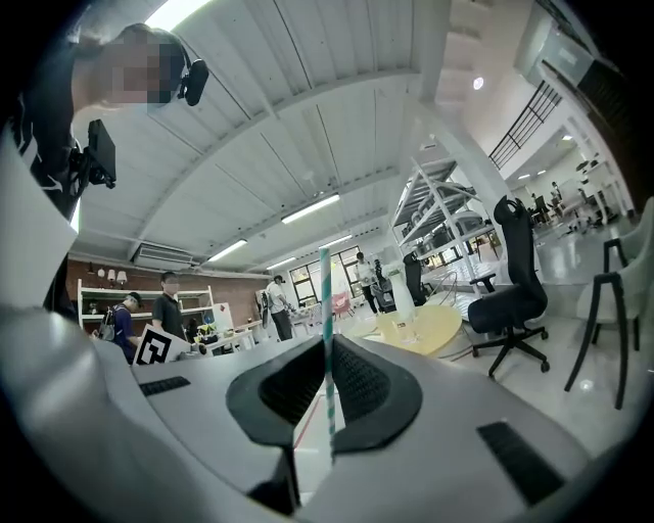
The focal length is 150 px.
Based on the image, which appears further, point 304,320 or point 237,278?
point 237,278

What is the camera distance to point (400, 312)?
735 millimetres

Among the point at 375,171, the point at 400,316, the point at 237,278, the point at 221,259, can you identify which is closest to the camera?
the point at 400,316

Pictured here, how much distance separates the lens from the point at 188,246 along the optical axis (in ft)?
9.913

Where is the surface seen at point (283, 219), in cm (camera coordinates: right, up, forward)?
(-87.6, 78.4, 286.5)

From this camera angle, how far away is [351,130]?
71.19 inches

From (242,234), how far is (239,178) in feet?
5.691

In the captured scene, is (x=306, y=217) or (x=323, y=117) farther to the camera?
(x=306, y=217)

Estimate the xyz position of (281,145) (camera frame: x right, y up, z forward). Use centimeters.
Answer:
(-63.5, 153.2, 174.6)

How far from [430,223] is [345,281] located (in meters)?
3.585

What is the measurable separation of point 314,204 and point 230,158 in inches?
61.18

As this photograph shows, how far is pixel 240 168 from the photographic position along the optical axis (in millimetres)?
1837

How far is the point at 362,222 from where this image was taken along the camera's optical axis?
480.7cm

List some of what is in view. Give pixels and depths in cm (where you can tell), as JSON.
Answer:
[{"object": "teal-and-white striped straw", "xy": [325, 307]}, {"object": "small cup", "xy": [409, 330], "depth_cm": 46.7}]

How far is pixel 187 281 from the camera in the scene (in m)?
3.473

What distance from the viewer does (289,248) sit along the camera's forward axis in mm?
5038

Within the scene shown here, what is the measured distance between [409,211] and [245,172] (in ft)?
9.327

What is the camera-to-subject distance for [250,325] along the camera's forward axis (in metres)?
4.660
